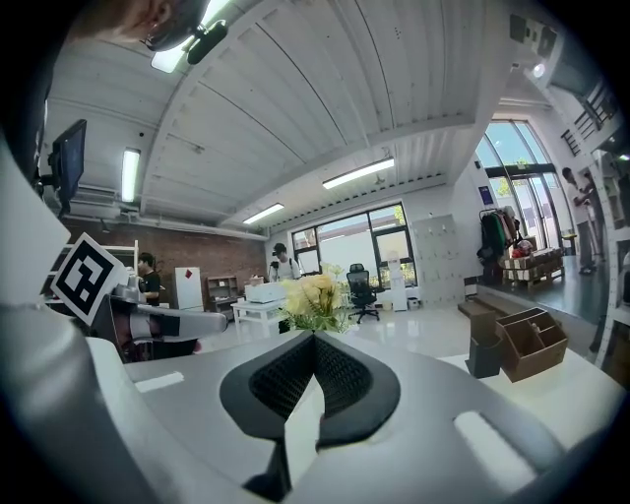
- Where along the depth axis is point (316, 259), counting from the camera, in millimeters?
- Roughly 4656 millimeters from the viewpoint.
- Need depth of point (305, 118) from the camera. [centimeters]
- I'd say 140.5 centimeters.
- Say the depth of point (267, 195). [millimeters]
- Approximately 2661 millimeters.
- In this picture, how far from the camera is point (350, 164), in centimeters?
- Approximately 239.4 centimeters.
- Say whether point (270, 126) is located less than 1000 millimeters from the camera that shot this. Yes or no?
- no
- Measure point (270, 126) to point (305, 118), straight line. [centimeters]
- About 44.1 centimeters apart.
